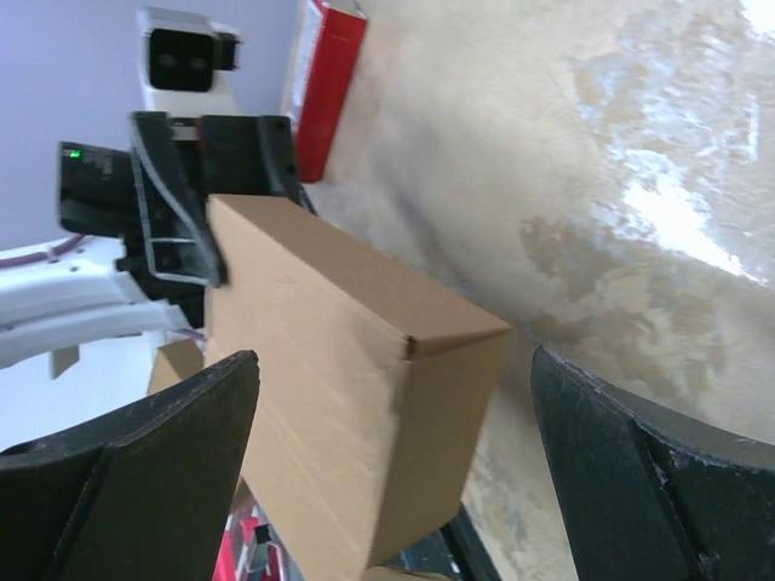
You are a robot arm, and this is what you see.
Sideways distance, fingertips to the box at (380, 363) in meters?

left by 0.004 m

